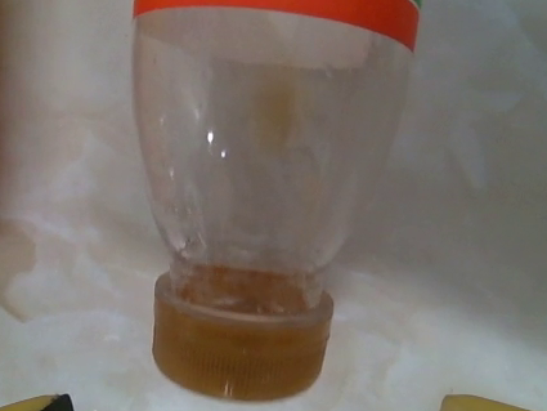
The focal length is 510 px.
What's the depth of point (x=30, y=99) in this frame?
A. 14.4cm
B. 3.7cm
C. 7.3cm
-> A. 14.4cm
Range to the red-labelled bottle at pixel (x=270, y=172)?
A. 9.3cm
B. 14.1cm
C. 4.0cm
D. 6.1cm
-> A. 9.3cm
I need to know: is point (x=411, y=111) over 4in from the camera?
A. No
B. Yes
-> B. Yes
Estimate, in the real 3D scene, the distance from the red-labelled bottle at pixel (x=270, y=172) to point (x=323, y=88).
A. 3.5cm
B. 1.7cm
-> B. 1.7cm
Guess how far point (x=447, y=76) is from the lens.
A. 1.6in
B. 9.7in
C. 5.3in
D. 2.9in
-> C. 5.3in
